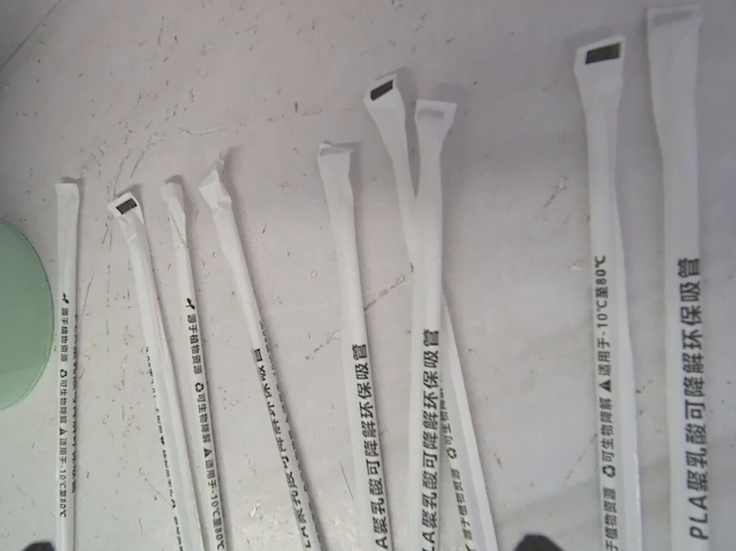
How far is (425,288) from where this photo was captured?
0.631 ft

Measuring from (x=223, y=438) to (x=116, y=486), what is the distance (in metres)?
0.069

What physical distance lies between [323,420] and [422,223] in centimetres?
8.9

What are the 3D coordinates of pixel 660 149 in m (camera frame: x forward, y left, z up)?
(0.190, -0.098, 0.040)

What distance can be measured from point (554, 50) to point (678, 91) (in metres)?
0.042

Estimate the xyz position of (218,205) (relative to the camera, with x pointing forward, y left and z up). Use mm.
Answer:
(211, 69, 30)

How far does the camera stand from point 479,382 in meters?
0.200

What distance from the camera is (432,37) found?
20.1 centimetres

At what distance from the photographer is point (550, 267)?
196 mm

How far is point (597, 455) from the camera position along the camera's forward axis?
195mm

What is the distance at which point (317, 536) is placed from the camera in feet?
0.678

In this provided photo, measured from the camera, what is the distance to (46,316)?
22.9 cm

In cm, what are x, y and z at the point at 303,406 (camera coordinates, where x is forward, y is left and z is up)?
(21.1, 3.0, -5.5)

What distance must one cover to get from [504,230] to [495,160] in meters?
0.025

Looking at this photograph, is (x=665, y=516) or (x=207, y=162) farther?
(x=207, y=162)

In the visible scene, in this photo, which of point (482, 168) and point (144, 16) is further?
point (144, 16)

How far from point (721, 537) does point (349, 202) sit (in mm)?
172

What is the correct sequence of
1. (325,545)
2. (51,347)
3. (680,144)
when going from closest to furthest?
1. (680,144)
2. (325,545)
3. (51,347)

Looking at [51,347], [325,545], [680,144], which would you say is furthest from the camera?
[51,347]

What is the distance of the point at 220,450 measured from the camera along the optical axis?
8.59 inches

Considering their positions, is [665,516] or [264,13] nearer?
[665,516]

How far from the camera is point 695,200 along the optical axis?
0.612 ft

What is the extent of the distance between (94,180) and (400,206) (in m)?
0.154
